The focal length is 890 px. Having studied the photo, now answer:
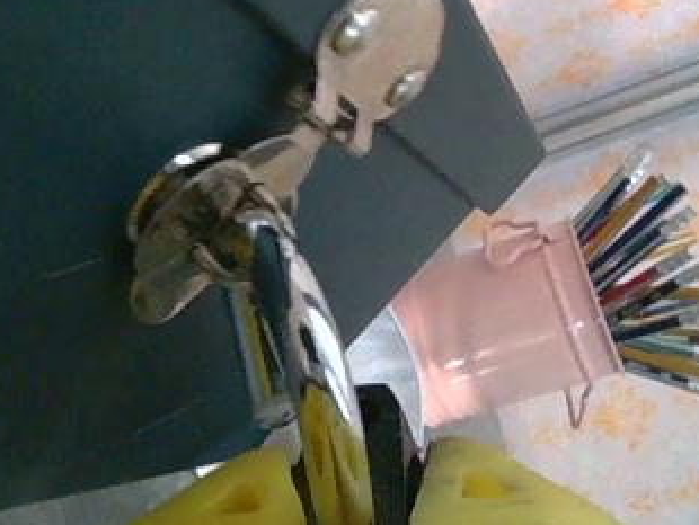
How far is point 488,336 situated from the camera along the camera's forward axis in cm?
48.2

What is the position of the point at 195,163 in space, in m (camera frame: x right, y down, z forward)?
(-0.017, -0.011, 0.099)

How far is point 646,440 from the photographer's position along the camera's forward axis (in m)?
0.746

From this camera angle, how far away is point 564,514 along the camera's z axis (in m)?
0.078

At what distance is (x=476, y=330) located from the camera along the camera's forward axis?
484 mm

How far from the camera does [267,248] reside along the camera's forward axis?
0.292 ft

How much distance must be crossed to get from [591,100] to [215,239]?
791mm

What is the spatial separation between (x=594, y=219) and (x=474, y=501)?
0.419 metres

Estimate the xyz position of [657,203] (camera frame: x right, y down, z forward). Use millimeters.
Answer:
(157, -30, 448)

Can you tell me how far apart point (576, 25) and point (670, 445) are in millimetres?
357

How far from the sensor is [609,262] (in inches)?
18.21

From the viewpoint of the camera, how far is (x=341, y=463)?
0.262ft

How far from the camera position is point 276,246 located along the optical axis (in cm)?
8.9

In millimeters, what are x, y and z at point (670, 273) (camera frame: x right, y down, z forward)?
(159, 5, 440)

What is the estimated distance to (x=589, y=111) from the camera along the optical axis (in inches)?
32.75

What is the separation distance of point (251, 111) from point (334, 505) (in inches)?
1.74
